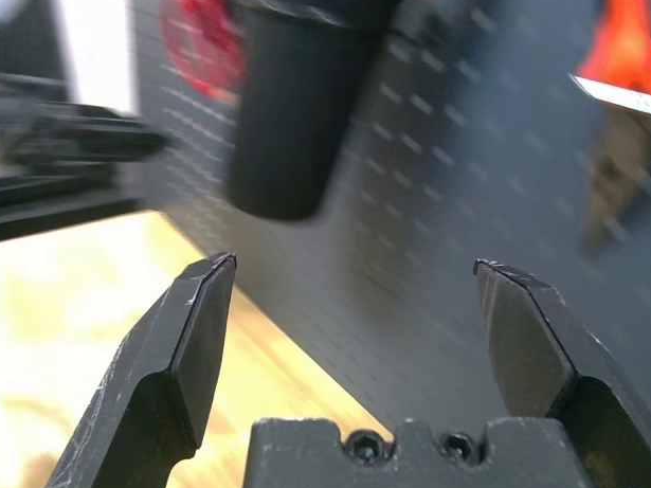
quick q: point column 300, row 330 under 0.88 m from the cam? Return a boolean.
true

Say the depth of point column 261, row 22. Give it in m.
0.181 m

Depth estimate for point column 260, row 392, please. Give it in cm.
37.4 cm

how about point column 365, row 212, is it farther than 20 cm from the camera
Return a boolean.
true

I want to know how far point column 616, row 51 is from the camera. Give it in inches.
6.0 in

